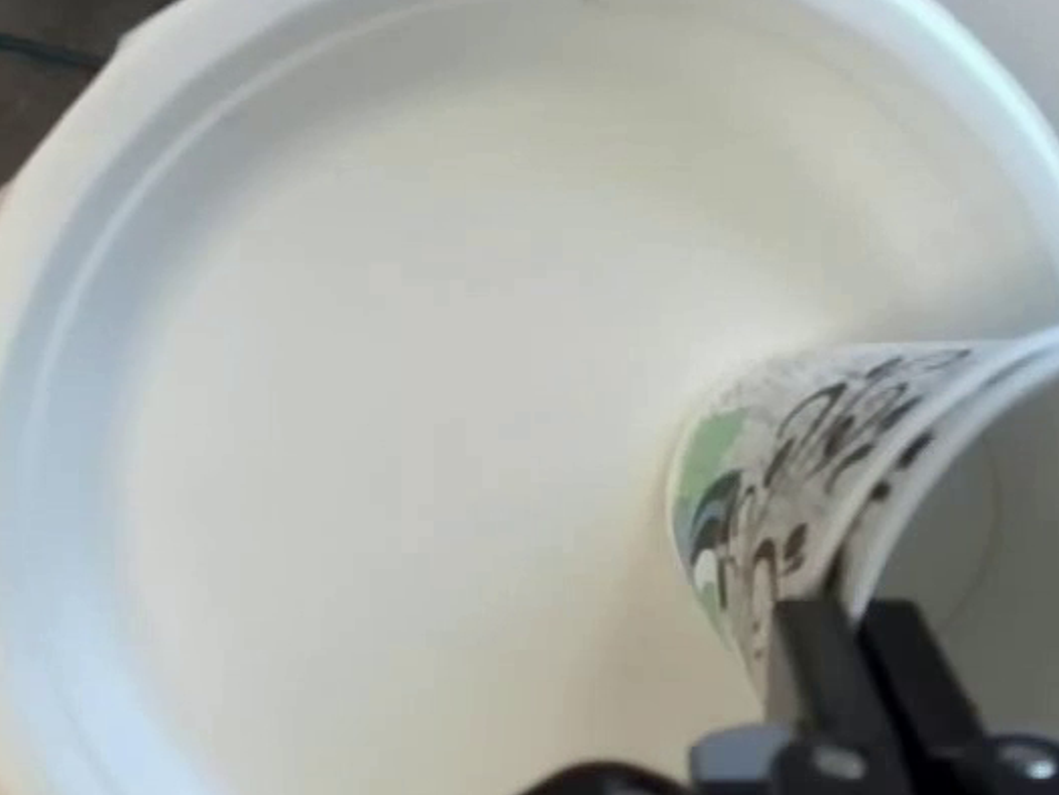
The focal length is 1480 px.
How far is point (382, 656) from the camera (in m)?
0.29
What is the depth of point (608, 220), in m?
0.27
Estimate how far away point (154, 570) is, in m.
0.27
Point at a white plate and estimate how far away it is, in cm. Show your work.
Position in the image: (557, 146)
Edge pixels: (96, 79), (717, 641)
Apparent size = sqrt((717 - 96)**2 + (641 - 79)**2) = 838 px
Physical size ~ 15.4 cm
Distance from the camera = focal length * physical size / apparent size = 1480 * 15.4 / 838 = 27.2 cm
